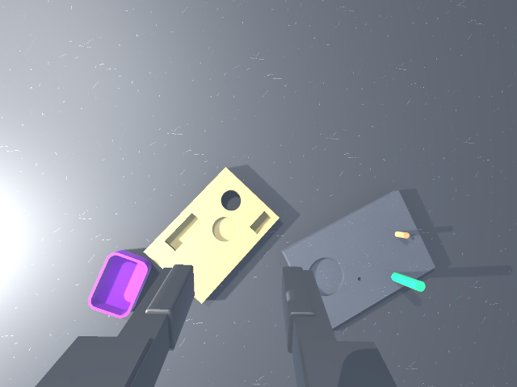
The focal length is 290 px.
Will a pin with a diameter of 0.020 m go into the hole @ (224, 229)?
Yes.

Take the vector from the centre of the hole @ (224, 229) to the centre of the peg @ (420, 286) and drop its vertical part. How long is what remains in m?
0.240

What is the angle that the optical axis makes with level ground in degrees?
81

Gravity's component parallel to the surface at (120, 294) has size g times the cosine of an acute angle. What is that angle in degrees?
90

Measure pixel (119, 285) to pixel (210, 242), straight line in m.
0.121

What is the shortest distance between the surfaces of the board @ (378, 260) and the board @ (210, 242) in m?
0.033

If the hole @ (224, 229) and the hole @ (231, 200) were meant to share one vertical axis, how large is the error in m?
0.037

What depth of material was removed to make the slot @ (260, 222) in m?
0.013

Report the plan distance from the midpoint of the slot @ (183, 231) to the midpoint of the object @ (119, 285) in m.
0.093

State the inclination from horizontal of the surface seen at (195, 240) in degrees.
0

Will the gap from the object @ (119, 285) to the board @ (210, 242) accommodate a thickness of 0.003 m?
Yes.

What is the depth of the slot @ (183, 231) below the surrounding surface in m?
0.009

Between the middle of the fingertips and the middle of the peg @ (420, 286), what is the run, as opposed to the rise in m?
0.237

